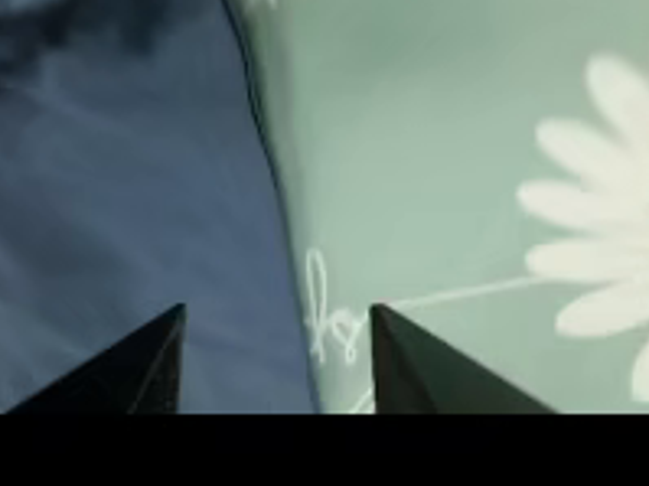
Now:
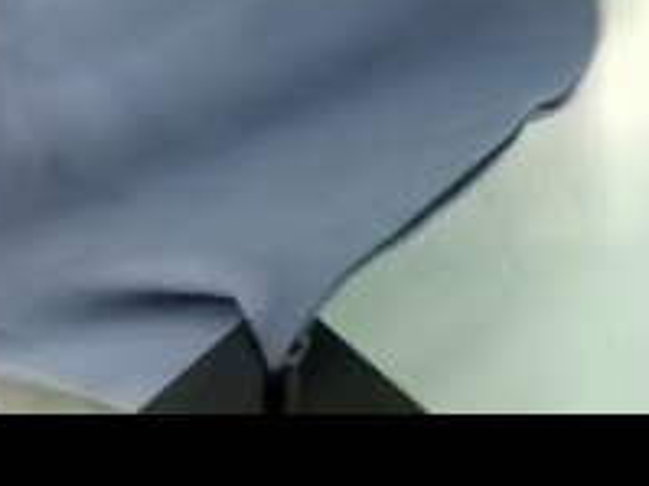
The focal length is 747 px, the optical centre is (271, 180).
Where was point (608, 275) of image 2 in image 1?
[320, 39]
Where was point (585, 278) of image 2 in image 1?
[300, 53]
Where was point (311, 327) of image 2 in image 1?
on the gripper
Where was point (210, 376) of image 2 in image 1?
on the gripper
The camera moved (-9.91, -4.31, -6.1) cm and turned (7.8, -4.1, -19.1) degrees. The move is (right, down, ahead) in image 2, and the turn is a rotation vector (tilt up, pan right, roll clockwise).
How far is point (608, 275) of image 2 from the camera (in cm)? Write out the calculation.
Same point in image 1: (320, 39)
Lens distortion: small
With the camera's turn undone = (320, 39) rotated by (-7.8, 4.1, 19.1) degrees = (399, 172)
Parallax in x = 399 - 608 = -209 px
Pixels from centre = 399 - 271 = 128 px
Depth = (focal length * move right - pixels from centre * move ahead) / parallax = (747 * (-9.91) - 128 * (-6.1)) / (-209) = (-7402.77 - (-780.8)) / (-209) = -6621.97 / (-209) = 31.7 cm
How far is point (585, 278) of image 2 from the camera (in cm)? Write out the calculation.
Same point in image 1: (300, 53)
Lens distortion: small
With the camera's turn undone = (300, 53) rotated by (-7.8, 4.1, 19.1) degrees = (375, 179)
Parallax in x = 375 - 585 = -210 px
Pixels from centre = 375 - 271 = 104 px
Depth = (focal length * move right - pixels from centre * move ahead) / parallax = (747 * (-9.91) - 104 * (-6.1)) / (-210) = (-7402.77 - (-634.4)) / (-210) = -6768.37 / (-210) = 32.2 cm
